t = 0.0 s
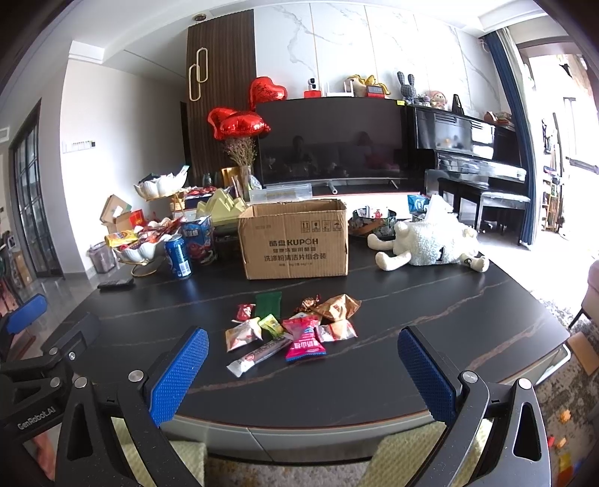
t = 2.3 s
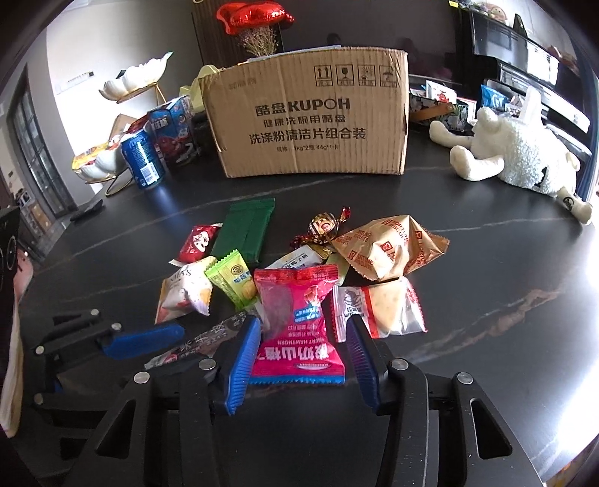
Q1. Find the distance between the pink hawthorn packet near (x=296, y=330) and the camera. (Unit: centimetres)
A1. 12.2 cm.

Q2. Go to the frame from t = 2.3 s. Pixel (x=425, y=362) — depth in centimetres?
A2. 12.0 cm.

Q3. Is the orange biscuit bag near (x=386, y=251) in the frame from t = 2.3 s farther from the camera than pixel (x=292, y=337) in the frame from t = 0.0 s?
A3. No.

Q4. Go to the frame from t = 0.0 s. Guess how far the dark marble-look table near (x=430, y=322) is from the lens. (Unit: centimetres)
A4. 35.2 cm.

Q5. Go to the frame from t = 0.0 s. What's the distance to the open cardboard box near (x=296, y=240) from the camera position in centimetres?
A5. 48.2 cm.

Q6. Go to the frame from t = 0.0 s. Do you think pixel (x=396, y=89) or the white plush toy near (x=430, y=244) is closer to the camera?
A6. The white plush toy near (x=430, y=244).

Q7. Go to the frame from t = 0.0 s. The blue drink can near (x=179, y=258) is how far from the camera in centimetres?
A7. 54.4 cm.

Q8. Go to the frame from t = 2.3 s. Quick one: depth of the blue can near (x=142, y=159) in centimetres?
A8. 31.6 cm.

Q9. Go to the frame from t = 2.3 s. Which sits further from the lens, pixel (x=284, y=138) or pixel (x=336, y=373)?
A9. Pixel (x=284, y=138).

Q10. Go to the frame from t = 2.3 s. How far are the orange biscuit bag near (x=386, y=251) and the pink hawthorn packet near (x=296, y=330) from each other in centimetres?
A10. 7.4 cm.

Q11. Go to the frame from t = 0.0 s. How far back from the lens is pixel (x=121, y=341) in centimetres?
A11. 34.2 cm.

